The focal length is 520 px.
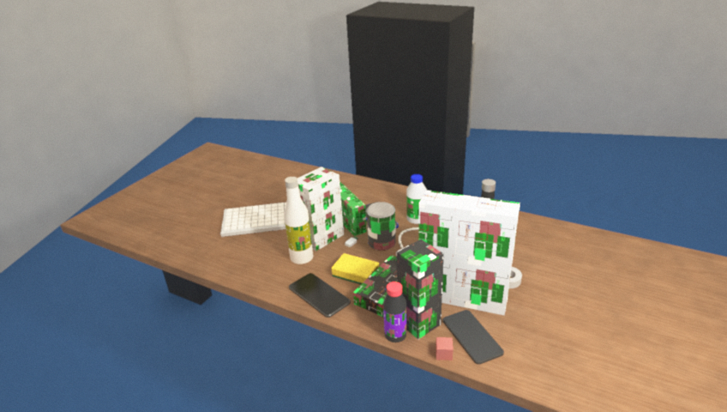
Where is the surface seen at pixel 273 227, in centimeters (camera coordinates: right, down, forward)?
(-25.3, 6.2, 147.1)

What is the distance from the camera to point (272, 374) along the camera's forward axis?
2222mm

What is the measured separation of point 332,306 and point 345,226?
335 millimetres

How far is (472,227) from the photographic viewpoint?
3.479 ft

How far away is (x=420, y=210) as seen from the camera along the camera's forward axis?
1.08 m

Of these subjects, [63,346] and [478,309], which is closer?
[478,309]

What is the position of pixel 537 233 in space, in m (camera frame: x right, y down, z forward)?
(0.470, 0.075, 1.404)

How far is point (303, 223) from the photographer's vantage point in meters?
1.29

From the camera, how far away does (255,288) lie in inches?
49.86

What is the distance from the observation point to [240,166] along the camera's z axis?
1834 mm

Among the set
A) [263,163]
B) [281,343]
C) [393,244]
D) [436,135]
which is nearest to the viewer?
[393,244]

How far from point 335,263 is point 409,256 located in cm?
31.1

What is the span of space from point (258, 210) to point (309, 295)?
422 millimetres

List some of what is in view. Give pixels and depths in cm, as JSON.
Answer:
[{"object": "can", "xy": [381, 226], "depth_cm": 132.7}, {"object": "phone", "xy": [473, 336], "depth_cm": 108.9}, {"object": "bottle", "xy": [394, 313], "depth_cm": 105.4}, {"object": "block", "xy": [444, 348], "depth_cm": 103.4}]

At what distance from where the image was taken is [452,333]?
3.631 ft

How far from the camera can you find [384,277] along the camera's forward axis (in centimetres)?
122.0

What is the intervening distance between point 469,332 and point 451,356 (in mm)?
82

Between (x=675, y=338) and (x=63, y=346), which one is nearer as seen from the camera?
(x=675, y=338)
